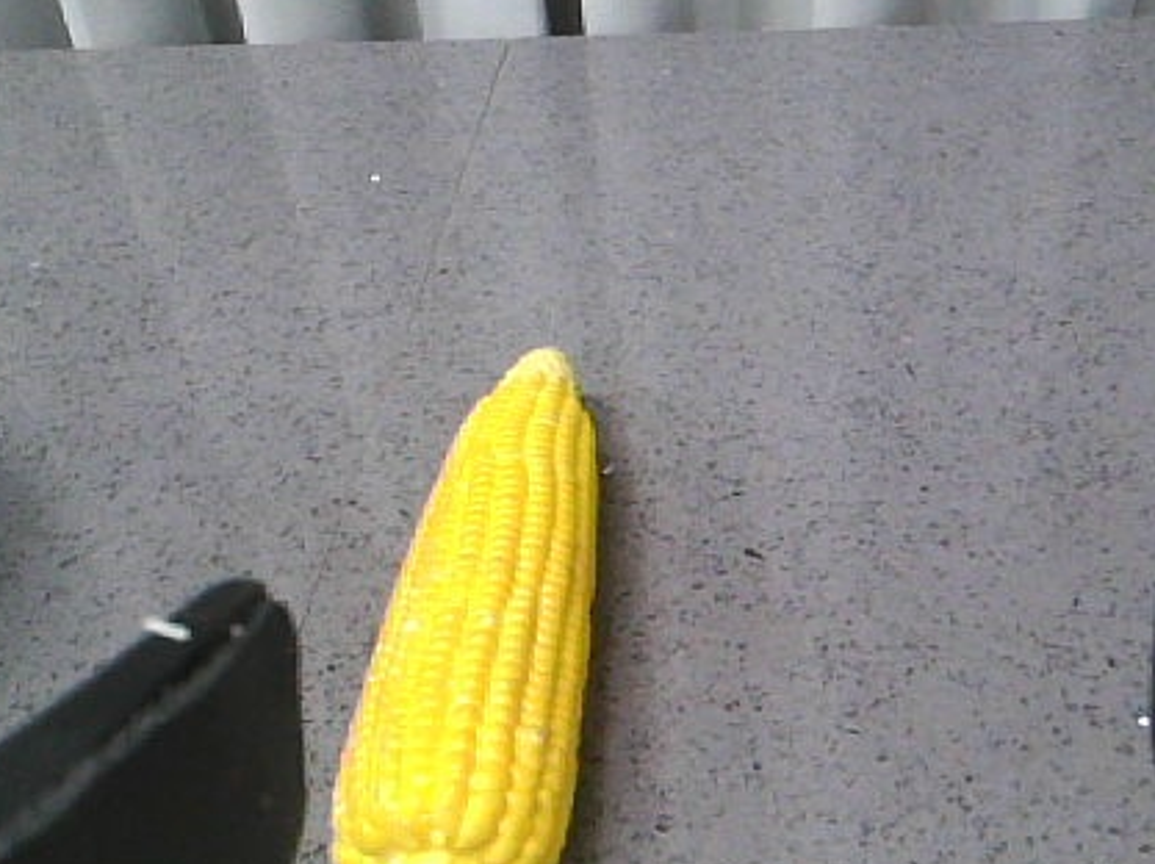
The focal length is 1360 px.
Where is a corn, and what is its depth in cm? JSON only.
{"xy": [455, 785], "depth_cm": 27.8}
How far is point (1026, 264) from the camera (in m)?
0.50
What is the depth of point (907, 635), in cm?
36.1
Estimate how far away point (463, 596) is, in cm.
31.8
